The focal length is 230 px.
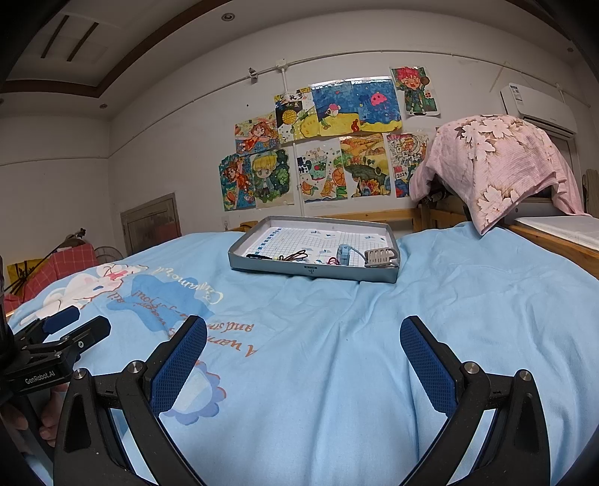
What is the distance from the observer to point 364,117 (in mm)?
1134

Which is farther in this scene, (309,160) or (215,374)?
(309,160)

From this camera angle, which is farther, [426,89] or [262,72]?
[262,72]

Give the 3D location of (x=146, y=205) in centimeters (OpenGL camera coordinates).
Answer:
(-139.9, 42.6, -171.8)

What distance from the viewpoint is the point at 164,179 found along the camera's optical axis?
160.0 cm

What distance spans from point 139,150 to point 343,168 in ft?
6.111

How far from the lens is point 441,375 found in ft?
0.202

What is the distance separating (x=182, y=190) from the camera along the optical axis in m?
1.567

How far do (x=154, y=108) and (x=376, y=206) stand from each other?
206.8 centimetres

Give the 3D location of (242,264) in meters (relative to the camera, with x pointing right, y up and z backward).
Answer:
(-0.123, -0.026, -0.469)

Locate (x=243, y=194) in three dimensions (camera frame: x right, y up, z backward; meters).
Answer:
(-0.375, 0.375, -1.442)

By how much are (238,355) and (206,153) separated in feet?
5.232

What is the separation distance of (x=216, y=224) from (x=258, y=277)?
1.237 m

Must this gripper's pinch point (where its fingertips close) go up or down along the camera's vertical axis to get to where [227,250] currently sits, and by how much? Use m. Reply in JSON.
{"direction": "up", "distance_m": 0.042}

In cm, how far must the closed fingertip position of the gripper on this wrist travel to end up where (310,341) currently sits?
13.1

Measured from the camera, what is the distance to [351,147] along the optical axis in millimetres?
1201

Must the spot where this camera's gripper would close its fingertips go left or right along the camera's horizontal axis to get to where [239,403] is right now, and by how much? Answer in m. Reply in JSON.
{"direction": "left", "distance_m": 0.049}

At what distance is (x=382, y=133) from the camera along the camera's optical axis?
3.712 ft

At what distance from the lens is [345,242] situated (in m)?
0.558

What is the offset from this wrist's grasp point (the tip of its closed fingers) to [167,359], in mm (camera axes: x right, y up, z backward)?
(-51, -3, 61)

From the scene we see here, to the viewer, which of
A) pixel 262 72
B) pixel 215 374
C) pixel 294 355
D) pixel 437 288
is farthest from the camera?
pixel 262 72

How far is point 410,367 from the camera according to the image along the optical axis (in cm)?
17.7

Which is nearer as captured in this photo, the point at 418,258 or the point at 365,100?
the point at 418,258

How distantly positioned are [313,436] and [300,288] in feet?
0.945

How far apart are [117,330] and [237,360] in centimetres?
20.1

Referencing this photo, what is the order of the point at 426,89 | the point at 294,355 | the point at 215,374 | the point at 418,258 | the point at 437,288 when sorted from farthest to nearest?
the point at 426,89 > the point at 418,258 > the point at 437,288 > the point at 294,355 > the point at 215,374

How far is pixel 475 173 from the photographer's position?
419 millimetres
